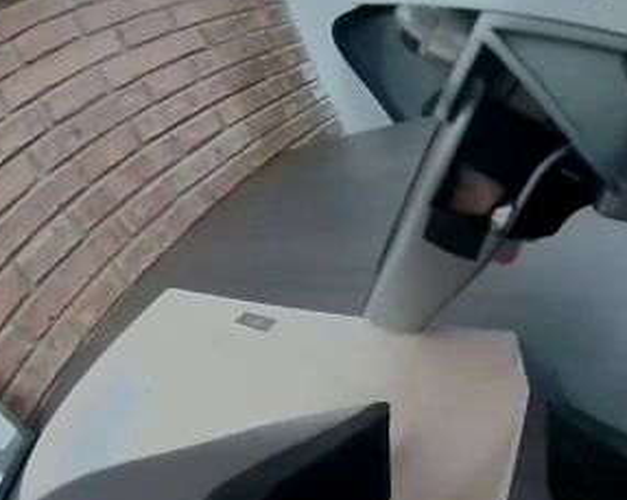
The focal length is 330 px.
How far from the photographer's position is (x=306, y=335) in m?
0.180

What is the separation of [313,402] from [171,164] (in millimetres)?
660

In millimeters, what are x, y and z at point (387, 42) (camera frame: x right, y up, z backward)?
(149, 529, -754)

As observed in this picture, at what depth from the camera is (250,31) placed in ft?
2.578

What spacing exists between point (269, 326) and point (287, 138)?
75.7 cm

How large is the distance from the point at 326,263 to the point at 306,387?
19.8 centimetres

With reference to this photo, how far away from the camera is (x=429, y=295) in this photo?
125 mm

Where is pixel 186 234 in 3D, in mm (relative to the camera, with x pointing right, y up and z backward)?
(-251, 29, -695)

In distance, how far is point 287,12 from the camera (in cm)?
85.1

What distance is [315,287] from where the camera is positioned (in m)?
0.321

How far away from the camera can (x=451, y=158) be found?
9.5 cm

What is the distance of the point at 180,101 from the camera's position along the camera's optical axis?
69.4 cm

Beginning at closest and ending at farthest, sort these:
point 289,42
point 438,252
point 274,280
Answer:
point 438,252, point 274,280, point 289,42

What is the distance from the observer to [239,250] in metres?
0.493

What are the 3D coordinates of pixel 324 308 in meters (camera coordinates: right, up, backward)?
(0.008, -0.050, -0.289)

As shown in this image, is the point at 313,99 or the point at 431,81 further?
the point at 313,99

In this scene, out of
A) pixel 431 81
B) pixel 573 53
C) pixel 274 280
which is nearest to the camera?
pixel 573 53

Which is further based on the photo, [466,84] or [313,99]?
[313,99]

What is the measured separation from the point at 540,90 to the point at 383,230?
0.891 ft

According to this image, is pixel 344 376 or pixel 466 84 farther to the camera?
pixel 344 376

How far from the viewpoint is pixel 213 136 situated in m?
0.748

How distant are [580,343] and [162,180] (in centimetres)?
72.6

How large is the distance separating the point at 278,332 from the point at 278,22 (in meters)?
0.917
